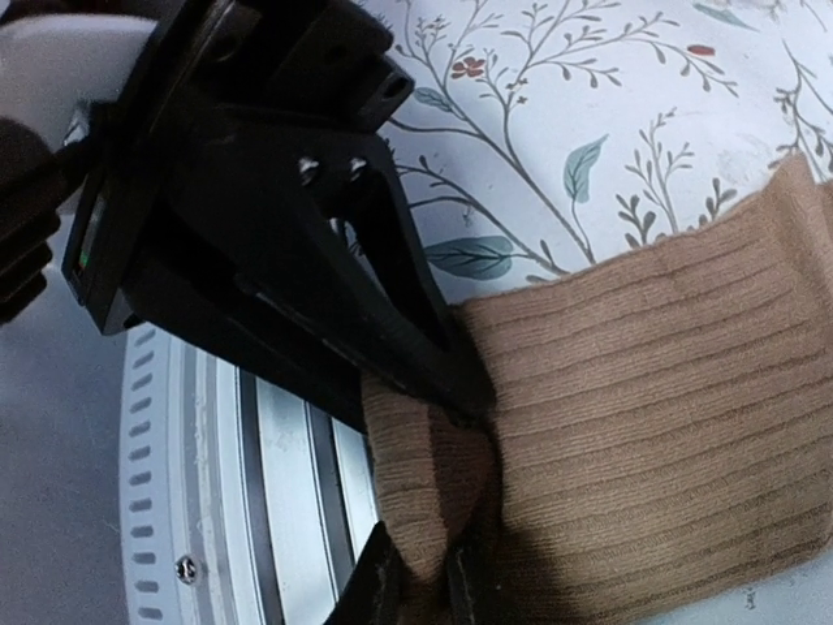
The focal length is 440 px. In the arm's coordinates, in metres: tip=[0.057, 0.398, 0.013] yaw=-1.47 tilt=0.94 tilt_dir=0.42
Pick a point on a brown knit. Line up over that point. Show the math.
Brown knit: pixel (660, 417)
Where the gripper would land: (424, 537)
Gap right in the image ≈ 0.056 m
Gap up in the image ≈ 0.023 m
Image right, in the arm's axes = (cos(yaw), sin(yaw)) = (cos(-1.47), sin(-1.47)) = (0.101, -0.995)
Image up, in the arm's axes = (-sin(yaw), cos(yaw)) = (0.995, 0.101)
Move = gap right · image right + gap up · image up = 0.056 · (0.101, -0.995) + 0.023 · (0.995, 0.101) = (0.029, -0.053) m
Target = tip + move = (0.057, 0.398) + (0.029, -0.053) = (0.086, 0.345) m
Distance to move = √(0.029² + (-0.053)²) = 0.060 m
Lined up before moving (within 0.02 m)? 0.060 ≥ 0.02, so no
